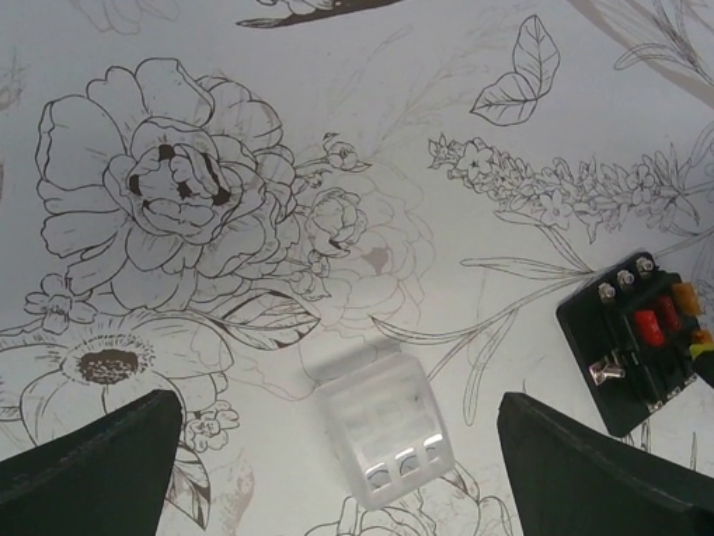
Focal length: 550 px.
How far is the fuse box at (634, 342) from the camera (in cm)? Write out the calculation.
Actual span ~ 6.9 cm
Opposite edges: (580, 367), (701, 313)
Span in pixels = sqrt((701 - 580)**2 + (367 - 313)**2) = 133 px
Depth = focal length * actual span / span in pixels = 550 * 6.9 / 133 = 28.5 cm
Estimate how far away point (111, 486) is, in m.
0.106
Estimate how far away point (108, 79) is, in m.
0.222
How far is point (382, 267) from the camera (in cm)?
26.3
